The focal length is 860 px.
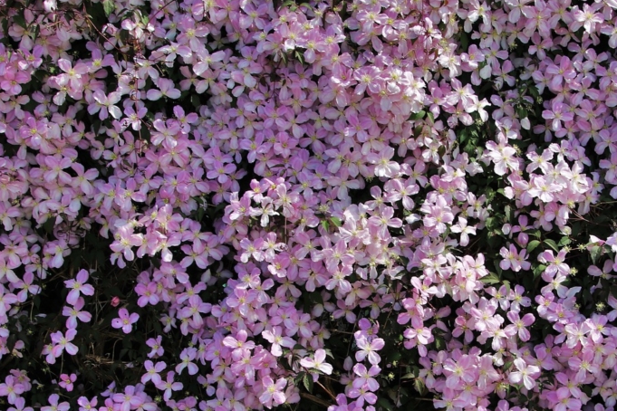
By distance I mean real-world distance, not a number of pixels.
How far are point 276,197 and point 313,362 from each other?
628mm

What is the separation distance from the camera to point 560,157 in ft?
10.4

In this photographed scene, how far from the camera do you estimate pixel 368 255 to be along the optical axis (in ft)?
10.3

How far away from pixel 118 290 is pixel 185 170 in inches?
21.1

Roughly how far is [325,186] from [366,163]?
184 mm

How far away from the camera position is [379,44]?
131 inches

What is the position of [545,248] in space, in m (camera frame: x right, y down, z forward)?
(0.89, 0.16, 3.15)

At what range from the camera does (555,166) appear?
133 inches

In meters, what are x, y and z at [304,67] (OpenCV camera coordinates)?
(-0.01, -0.53, 3.39)

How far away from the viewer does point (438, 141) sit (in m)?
3.28

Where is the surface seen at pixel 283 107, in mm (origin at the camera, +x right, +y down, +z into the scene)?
(-94, -381, 3419)

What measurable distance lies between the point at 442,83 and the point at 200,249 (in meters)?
1.13

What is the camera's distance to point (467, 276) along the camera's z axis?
3.03m

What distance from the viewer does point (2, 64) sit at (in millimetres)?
3426

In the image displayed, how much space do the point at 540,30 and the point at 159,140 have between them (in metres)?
1.58

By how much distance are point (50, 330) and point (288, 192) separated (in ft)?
3.57

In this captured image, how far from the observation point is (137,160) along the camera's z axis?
3429mm

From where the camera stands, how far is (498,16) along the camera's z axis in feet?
11.5
